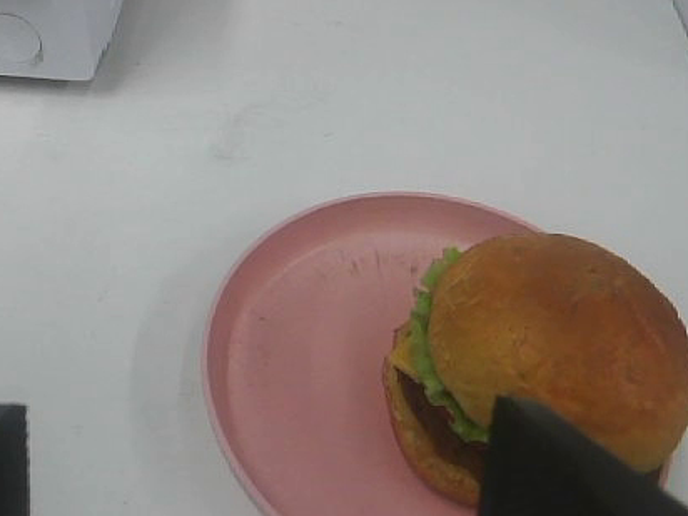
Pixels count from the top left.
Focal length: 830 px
1. The pink plate at <311, 306>: how far in front of the fingers, along the direction the hand points?
About 11.2in.
2. How far ahead of the fingertips is the burger at <545, 318>, measured along the gripper's pointing direction?
About 7.0in.
3. Is my end effector aligned on the pink plate at <311, 306> inside 2in? Yes or no?
No.
